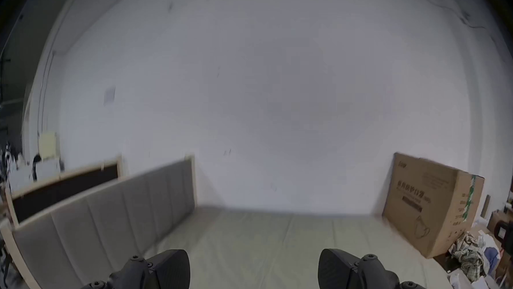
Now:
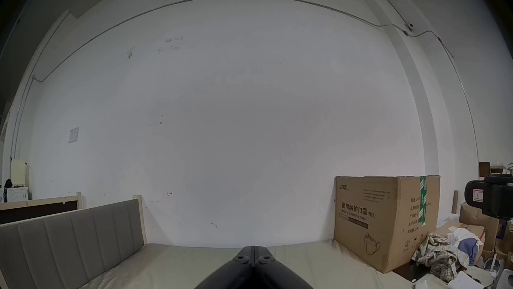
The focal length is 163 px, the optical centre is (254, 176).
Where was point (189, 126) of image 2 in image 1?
[251, 82]
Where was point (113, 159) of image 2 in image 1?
[159, 117]
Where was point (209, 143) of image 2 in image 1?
[274, 102]
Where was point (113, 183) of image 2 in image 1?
[159, 144]
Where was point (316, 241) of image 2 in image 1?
[368, 214]
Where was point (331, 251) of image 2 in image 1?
[383, 228]
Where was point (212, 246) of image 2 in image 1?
[269, 209]
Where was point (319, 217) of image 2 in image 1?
[374, 191]
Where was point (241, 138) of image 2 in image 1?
[310, 100]
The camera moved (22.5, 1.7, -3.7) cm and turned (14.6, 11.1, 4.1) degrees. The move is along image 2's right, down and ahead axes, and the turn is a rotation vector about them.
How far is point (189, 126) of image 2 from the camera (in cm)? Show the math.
Same point in image 1: (251, 82)
Lens distortion: too large to triangulate
Estimated depth ≈ 111.0 cm
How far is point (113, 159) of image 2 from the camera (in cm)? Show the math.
Same point in image 1: (159, 117)
Lens distortion: too large to triangulate
Estimated depth ≈ 107.1 cm
